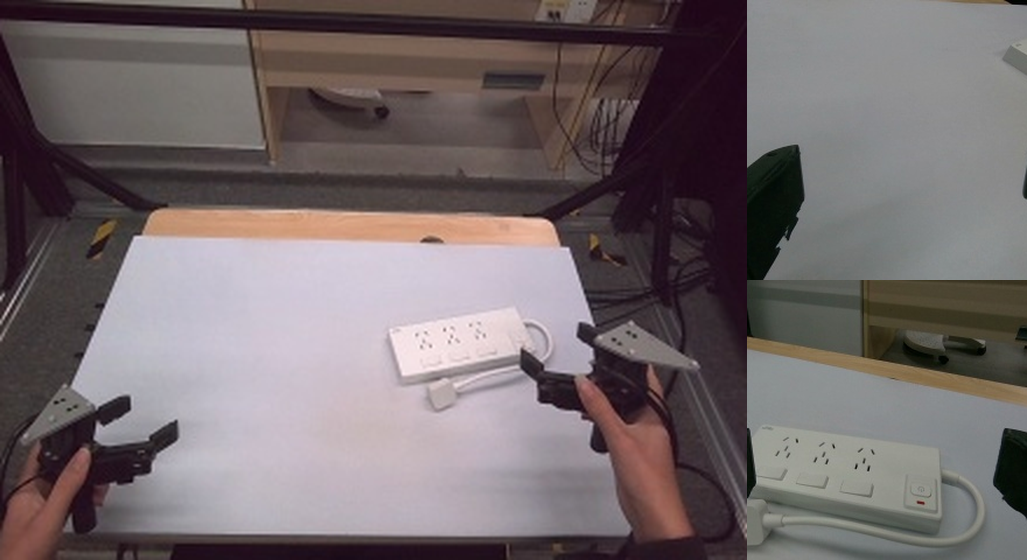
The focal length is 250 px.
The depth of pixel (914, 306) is 139.7 cm.
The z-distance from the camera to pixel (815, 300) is 146.6 cm.
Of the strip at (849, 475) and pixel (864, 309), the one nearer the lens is the strip at (849, 475).
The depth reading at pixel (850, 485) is 23.5 cm.
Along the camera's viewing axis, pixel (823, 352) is 56.1 cm out.
